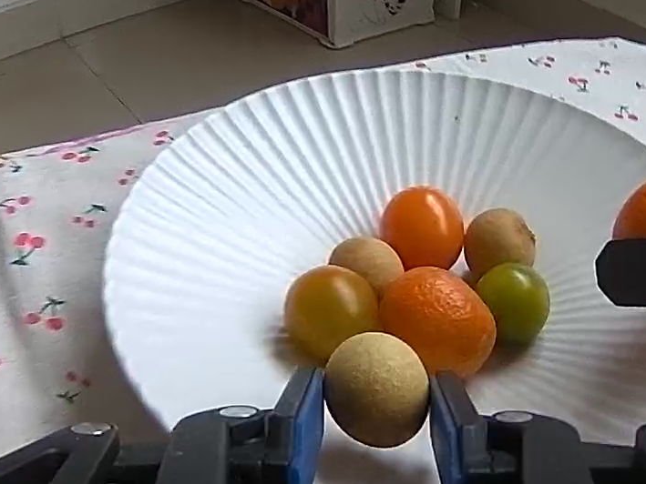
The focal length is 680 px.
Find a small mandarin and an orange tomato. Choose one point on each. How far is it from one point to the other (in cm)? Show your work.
Small mandarin: pixel (437, 319), depth ≈ 19.3 cm
Orange tomato: pixel (421, 226), depth ≈ 23.6 cm
Offset in the image plane ≈ 2.7 cm
Depth offset = 23.6 - 19.3 = 4.3 cm
Total distance = sqrt(offset in the image plane^2 + depth offset^2) = sqrt(2.7^2 + 4.3^2) = 5.1 cm
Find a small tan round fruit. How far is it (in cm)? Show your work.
Position in the image: (375, 401)
Edges: (374, 332), (380, 449)
Apparent size = sqrt((380 - 374)^2 + (449 - 332)^2) = 117 px
True size ≈ 2.6 cm
Depth = focal length * true size / apparent size = 680 * 2.6 / 117 = 15.1 cm
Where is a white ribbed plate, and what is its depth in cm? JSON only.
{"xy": [323, 145], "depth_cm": 27.4}
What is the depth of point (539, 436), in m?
0.10
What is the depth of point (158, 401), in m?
0.16
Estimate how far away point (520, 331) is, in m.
0.22
